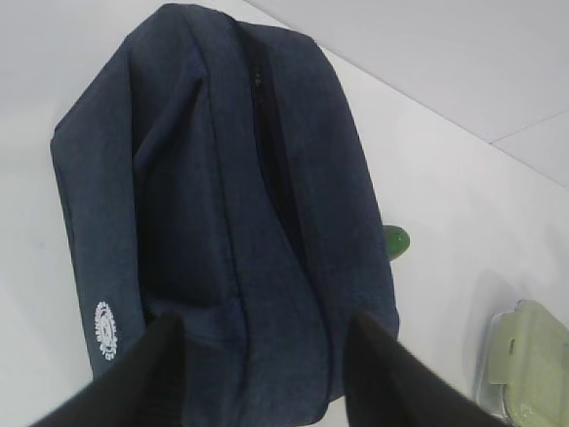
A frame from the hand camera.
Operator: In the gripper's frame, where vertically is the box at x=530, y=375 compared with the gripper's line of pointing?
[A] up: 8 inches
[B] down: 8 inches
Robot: B
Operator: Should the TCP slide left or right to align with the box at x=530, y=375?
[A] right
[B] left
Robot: A
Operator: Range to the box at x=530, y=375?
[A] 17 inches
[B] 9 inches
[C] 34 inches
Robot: A
